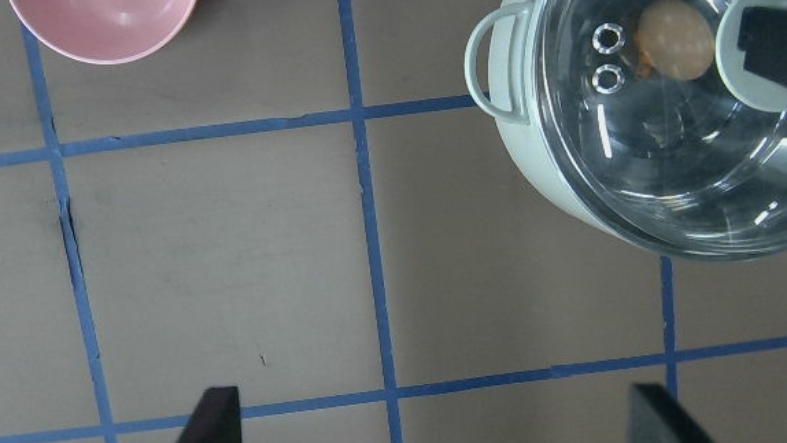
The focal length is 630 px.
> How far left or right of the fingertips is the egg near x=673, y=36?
18.2 centimetres right
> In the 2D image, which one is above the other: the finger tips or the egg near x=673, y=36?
The egg near x=673, y=36
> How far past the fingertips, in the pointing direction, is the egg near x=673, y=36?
Approx. 27.3 centimetres
